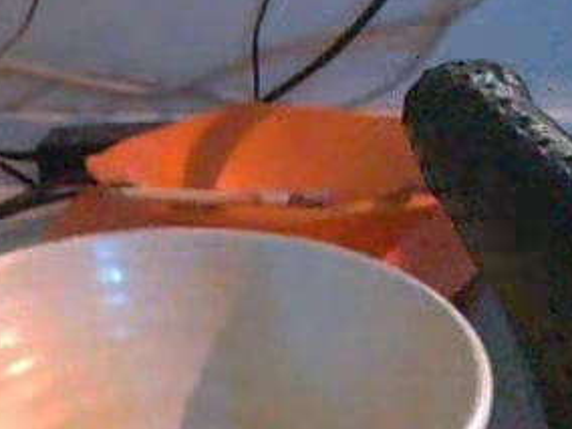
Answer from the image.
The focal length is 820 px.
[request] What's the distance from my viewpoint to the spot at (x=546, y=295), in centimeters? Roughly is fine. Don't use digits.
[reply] Eight centimetres
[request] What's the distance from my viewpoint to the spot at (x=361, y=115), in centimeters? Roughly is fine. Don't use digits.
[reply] Forty-nine centimetres
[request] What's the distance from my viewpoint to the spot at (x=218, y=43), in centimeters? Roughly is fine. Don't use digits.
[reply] Fifty-eight centimetres
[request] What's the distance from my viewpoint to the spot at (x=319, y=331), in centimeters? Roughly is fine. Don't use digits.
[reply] Twenty-five centimetres
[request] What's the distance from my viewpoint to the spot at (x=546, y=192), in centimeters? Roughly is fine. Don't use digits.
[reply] Eight centimetres
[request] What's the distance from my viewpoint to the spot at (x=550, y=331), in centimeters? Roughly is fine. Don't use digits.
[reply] Eight centimetres
